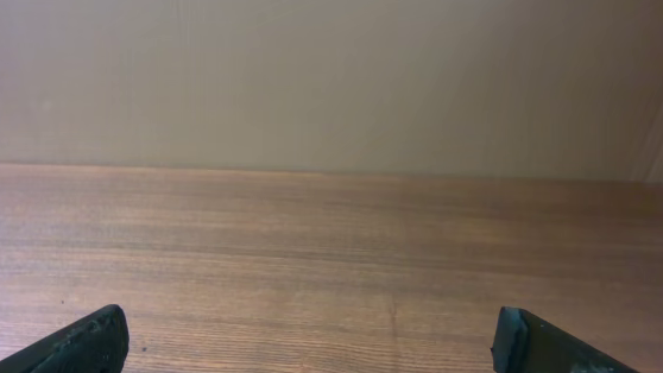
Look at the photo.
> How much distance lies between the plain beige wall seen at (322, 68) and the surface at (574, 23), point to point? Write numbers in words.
thirty-five centimetres
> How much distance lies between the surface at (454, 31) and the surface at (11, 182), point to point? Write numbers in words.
seventy centimetres
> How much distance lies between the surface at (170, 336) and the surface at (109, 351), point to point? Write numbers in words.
twenty-seven centimetres
